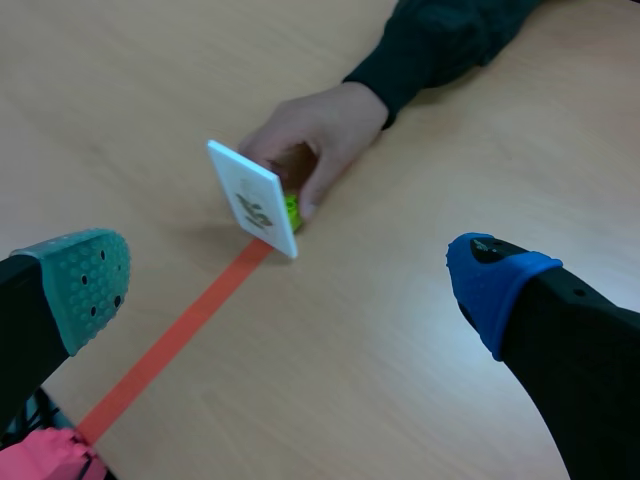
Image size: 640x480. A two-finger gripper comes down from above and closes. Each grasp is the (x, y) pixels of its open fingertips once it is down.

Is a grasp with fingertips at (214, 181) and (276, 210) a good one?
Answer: No

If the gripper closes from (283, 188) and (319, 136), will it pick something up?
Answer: No

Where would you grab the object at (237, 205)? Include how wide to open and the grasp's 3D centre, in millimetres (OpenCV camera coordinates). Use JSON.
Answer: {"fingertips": [[225, 213], [265, 155]], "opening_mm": 56, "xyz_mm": [-59, -40, 289]}

